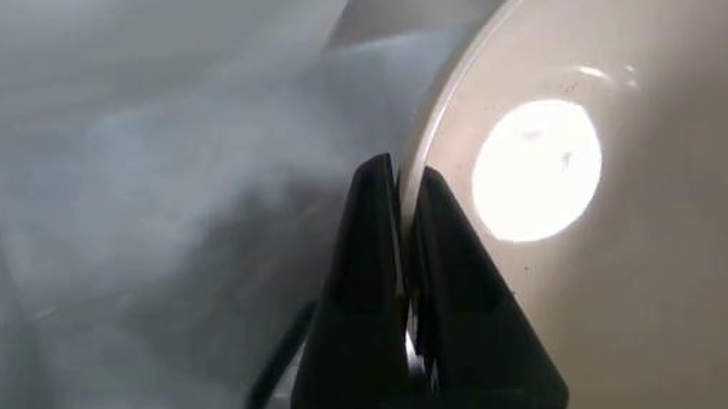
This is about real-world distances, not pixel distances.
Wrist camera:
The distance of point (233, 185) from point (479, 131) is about 53.1 centimeters.
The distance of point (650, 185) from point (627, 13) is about 6.4 centimeters.
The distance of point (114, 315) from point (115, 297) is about 2.5 centimeters.
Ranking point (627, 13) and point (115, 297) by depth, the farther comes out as point (115, 297).
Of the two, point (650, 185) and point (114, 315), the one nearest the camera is point (650, 185).
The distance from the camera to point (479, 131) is 15.2 centimeters.
